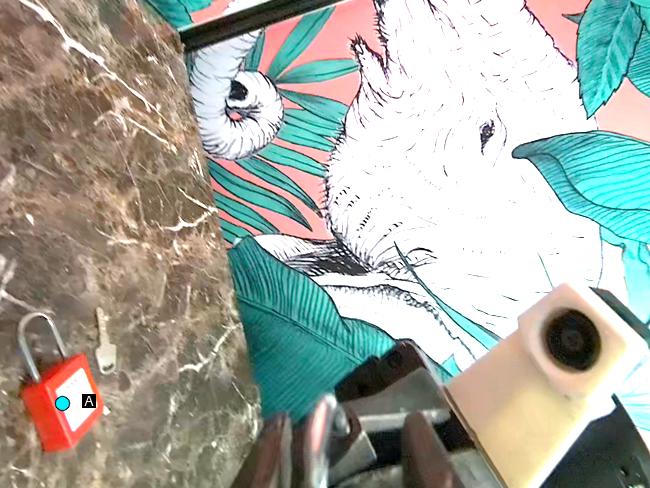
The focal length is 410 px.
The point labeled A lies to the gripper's left.
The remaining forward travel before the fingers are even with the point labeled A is 13.1 cm.
